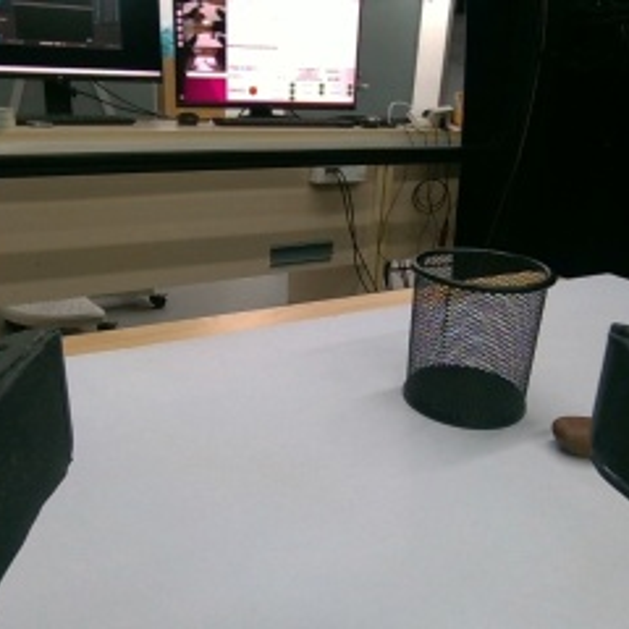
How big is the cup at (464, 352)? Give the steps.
Physical size ≈ 12.4 cm
Opposite edges: (448, 423), (489, 250)
Apparent size = √((489 − 448)² + (423 − 250)²) = 178 px
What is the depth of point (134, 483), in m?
0.308
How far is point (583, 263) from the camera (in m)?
1.598
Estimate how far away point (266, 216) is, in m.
1.628
